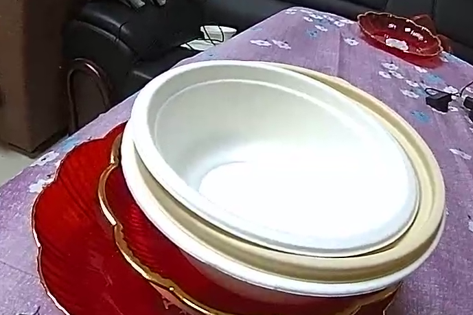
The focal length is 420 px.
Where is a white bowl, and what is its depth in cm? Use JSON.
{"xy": [271, 156], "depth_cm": 23.3}
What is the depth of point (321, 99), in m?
0.229
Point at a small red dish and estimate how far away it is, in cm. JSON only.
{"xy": [401, 34], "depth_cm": 71.7}
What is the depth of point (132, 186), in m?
0.157
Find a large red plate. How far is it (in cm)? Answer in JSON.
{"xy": [91, 301], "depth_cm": 19.6}
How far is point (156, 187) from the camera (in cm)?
15.0
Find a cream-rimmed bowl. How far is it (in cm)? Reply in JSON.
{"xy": [425, 212], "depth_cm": 16.9}
